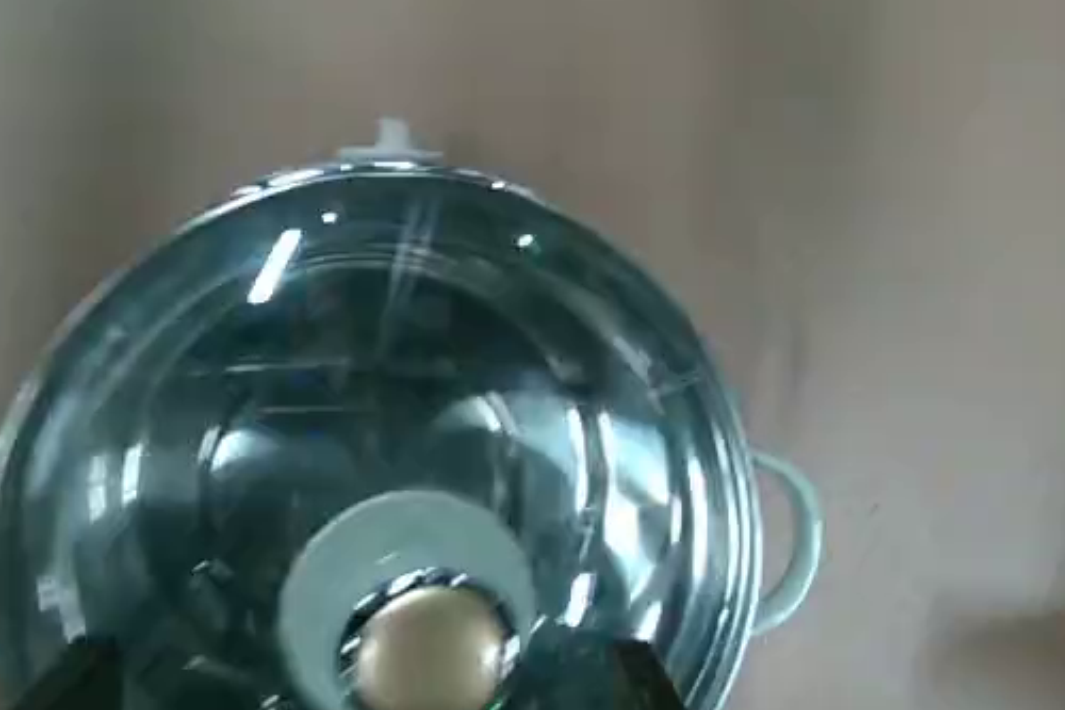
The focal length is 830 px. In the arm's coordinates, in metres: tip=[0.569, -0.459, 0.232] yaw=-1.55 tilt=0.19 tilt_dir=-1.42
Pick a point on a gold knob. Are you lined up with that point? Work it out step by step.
Gold knob: at (422, 653)
Where the gripper would land: (344, 568)
Error right in the image ≈ 0.018 m
Error up in the image ≈ -0.018 m
Image right, in the arm's axes = (cos(yaw), sin(yaw)) = (cos(-1.55), sin(-1.55)) = (0.021, -1.000)
Image up, in the arm's axes = (-sin(yaw), cos(yaw)) = (1.000, 0.021)
Move = error right × image right + error up × image up = 0.018 × (0.021, -1.000) + (-0.018) × (1.000, 0.021) = (-0.018, -0.018) m
New position = tip + move = (0.569, -0.459) + (-0.018, -0.018) = (0.551, -0.477) m
Length of the move = √((-0.018)² + (-0.018)²) = 0.025 m
Lined up (within 0.02 m)? 0.025 ≥ 0.02, so no
